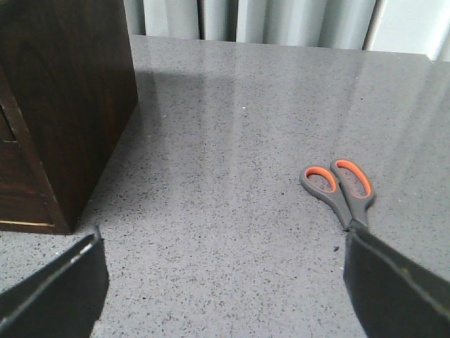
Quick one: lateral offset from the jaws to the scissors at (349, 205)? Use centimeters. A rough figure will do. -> right by 13
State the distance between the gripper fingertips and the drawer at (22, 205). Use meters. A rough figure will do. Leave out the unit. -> 0.27
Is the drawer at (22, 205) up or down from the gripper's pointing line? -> down
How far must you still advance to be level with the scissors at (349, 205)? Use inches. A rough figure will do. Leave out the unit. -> 9
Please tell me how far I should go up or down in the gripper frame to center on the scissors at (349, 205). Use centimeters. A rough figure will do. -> down by 10
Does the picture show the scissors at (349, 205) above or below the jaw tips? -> above
